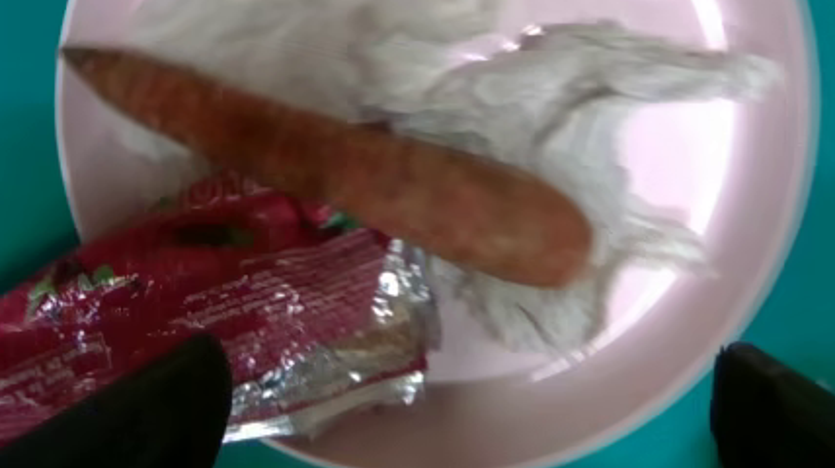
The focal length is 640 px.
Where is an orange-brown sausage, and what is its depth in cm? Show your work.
Position in the image: (439, 197)
Endpoints: (90, 84), (590, 251)
Size in the image = sqrt((590 - 90)^2 + (251 - 84)^2) = 527 px
Real size: about 11.8 cm
Depth = focal length * real size / size in the image = 640 * 11.8 / 527 = 14.3 cm
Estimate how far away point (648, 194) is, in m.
0.181
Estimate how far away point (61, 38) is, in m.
0.148
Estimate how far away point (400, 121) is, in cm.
16.5
